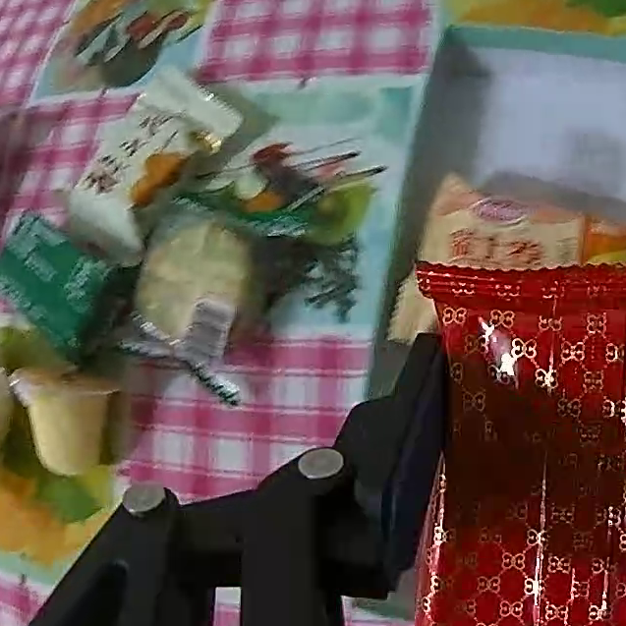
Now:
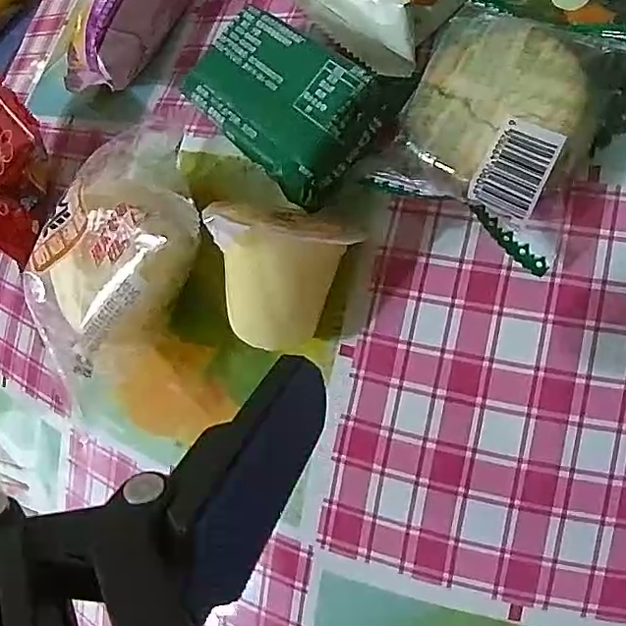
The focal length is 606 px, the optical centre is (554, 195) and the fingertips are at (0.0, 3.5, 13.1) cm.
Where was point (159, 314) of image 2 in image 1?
out of view
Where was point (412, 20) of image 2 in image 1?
[136, 219]
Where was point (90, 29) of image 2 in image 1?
out of view
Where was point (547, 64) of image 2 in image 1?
[222, 251]
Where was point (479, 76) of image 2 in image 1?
[178, 264]
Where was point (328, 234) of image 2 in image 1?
[96, 387]
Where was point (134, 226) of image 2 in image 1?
out of view
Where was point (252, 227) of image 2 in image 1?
[44, 386]
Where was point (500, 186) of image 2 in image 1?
[196, 345]
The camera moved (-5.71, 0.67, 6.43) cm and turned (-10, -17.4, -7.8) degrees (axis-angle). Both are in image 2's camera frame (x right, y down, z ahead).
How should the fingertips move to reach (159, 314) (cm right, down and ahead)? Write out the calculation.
Same point in image 1: out of view, so can't triangulate
Depth by eye ≈ 16.3 cm
Right of the camera ≈ -12.8 cm
Down from the camera ≈ 3.8 cm
From the fingertips = (right, down, depth) - fingertips = (-12.8, 3.8, 16.3) - (0.0, 3.5, 13.1) = (-12.8, 0.3, 3.2) cm
Between the fingers? no
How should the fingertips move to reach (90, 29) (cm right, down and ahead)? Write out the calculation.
Same point in image 1: out of view, so can't triangulate
Depth by eye ≈ 18.8 cm
Right of the camera ≈ -19.1 cm
Down from the camera ≈ -6.8 cm
From the fingertips = (right, down, depth) - fingertips = (-19.1, -6.8, 18.8) - (0.0, 3.5, 13.1) = (-19.1, -10.3, 5.7) cm
Between the fingers? no
